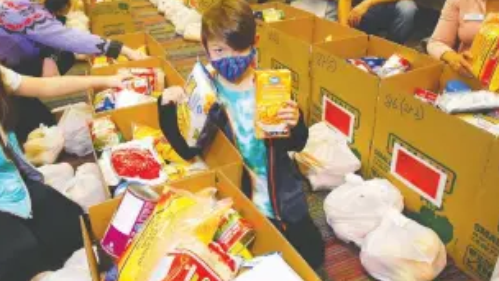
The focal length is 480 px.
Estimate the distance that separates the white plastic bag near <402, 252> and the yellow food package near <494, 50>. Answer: roughly 0.62 m
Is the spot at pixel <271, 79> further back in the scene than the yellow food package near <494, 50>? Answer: no
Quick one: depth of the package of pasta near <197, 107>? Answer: Around 1.22 m.
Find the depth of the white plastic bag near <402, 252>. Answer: 1.24 m.
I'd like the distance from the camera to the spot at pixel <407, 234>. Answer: 1.26 m, roughly.
